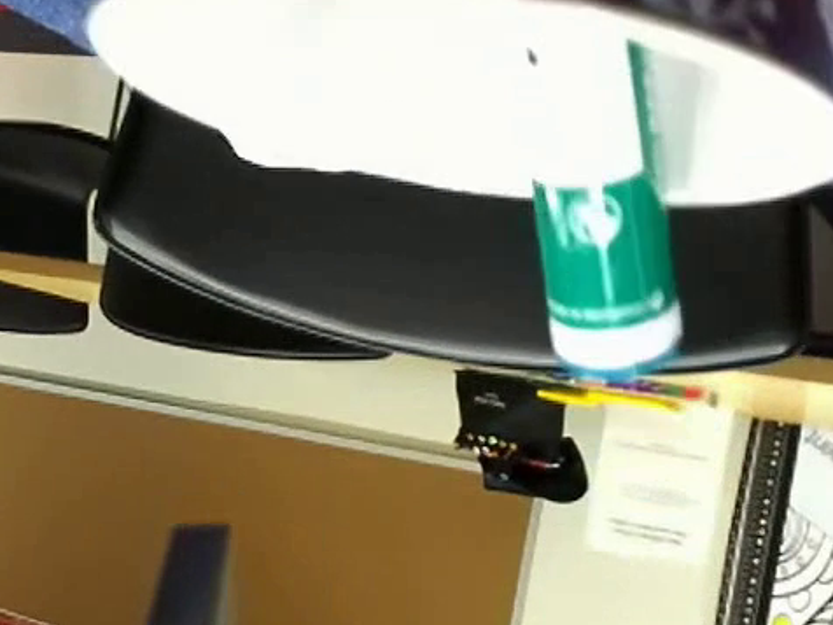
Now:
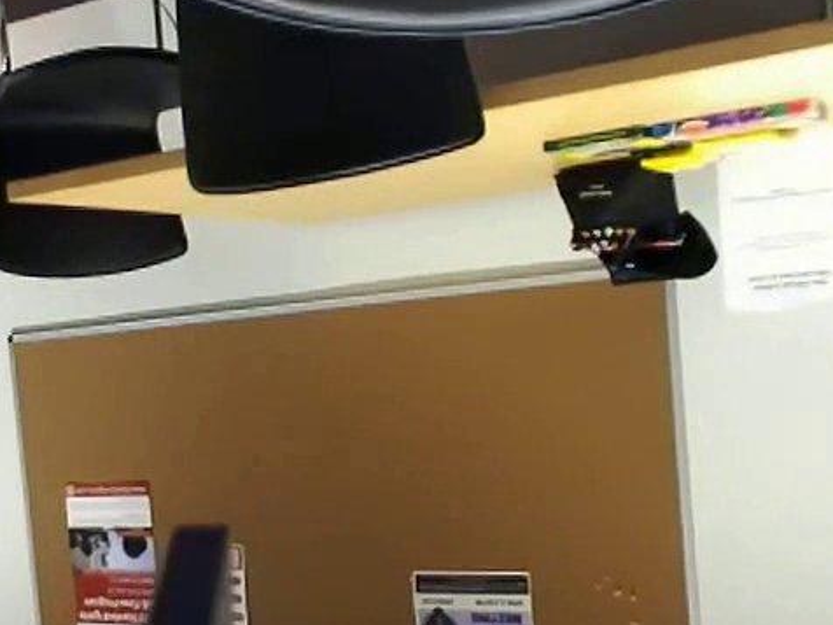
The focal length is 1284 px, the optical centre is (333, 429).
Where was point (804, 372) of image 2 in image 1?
[640, 615]
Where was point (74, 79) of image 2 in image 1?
[18, 142]
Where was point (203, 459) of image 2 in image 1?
[47, 533]
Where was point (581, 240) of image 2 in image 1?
[465, 441]
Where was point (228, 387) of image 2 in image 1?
[91, 469]
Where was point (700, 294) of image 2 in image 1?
[563, 521]
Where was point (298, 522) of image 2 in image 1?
[124, 621]
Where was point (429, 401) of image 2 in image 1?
[284, 540]
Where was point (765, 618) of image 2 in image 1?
out of view
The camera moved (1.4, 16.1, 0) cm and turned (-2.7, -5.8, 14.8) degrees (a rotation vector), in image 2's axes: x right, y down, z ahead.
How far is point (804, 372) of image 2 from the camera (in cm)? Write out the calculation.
In image 1: (640, 615)
Lens distortion: small
With the camera's turn undone = (640, 615) rotated by (2.7, 5.8, -14.8) degrees = (809, 455)
Parallax in y = 455 − 372 = 83 px
Pixels from centre = 455 − 429 = 26 px
Depth = (focal length × move down − pixels from centre × move ahead) / parallax = (1284 × 16.1 − 26 × 0) / 83 = (20672.4 − 0) / 83 = 20672.4 / 83 = 249.1 cm
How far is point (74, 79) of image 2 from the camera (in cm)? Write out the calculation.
In image 1: (18, 142)
Lens distortion: small
With the camera's turn undone = (18, 142) rotated by (2.7, 5.8, -14.8) degrees = (80, 158)
Parallax in y = 158 − 79 = 79 px
Pixels from centre = 158 − 429 = -271 px
Depth = (focal length × move down − pixels from centre × move ahead) / parallax = (1284 × 16.1 − (-271) × 0) / 79 = (20672.4 − 0) / 79 = 20672.4 / 79 = 261.7 cm
